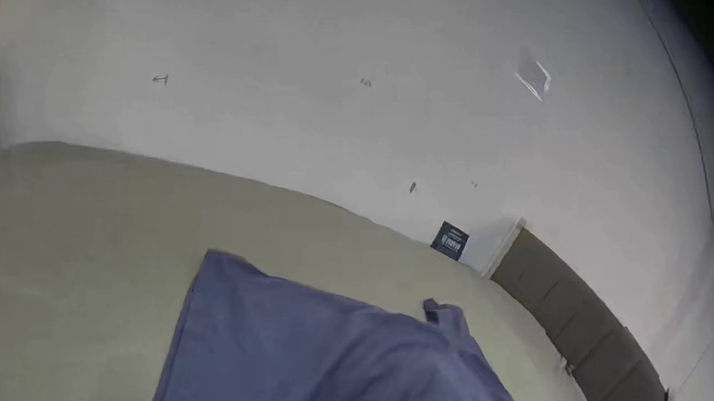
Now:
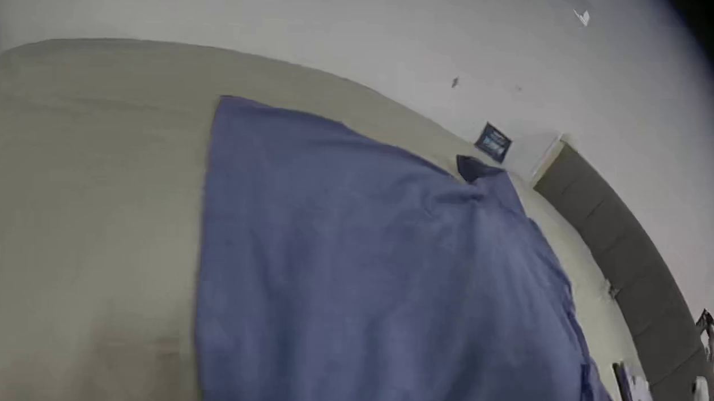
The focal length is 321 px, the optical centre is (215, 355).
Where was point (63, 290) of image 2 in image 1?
out of view
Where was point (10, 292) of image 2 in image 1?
out of view
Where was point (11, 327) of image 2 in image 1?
out of view
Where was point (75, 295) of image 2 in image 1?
out of view
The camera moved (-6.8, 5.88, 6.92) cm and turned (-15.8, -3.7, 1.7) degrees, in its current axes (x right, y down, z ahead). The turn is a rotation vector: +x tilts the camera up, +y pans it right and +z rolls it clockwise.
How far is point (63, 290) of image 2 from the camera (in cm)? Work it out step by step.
Same point in image 1: out of view, so can't triangulate
Depth by eye ~ 17.3 cm
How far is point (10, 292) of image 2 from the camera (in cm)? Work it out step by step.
Same point in image 1: out of view, so can't triangulate
Depth by eye ~ 16.6 cm
